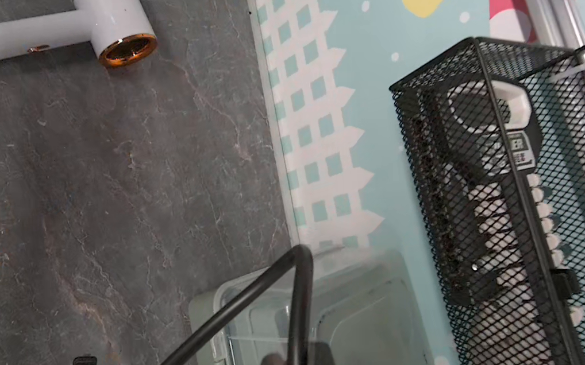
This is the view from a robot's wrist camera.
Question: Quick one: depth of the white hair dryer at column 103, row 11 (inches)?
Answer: It's roughly 17.4 in from the lens.

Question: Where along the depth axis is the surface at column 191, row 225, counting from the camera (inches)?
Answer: The depth is 20.8 in.

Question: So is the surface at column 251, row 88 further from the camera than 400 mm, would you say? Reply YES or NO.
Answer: YES

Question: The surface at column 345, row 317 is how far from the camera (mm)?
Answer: 380 mm or so.

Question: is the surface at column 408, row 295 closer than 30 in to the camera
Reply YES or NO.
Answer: YES

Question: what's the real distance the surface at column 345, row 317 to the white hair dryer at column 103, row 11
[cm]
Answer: ~41.8 cm

